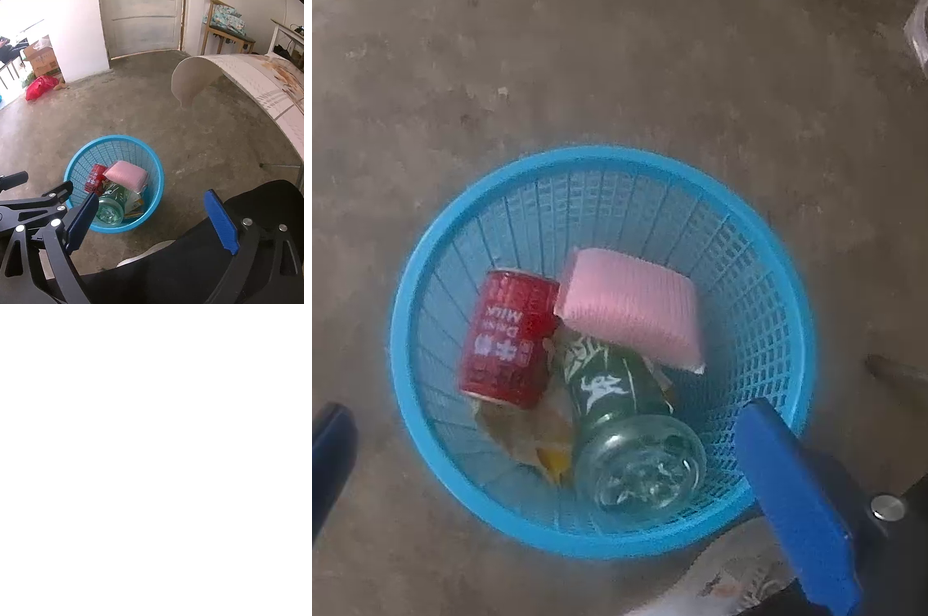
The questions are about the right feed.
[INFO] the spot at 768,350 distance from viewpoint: 12.9 in
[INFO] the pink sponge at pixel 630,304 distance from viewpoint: 12.8 in
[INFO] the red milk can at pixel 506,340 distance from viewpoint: 12.5 in
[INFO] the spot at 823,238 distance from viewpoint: 23.2 in
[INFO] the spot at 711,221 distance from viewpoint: 13.3 in
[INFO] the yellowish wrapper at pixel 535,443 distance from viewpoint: 15.2 in
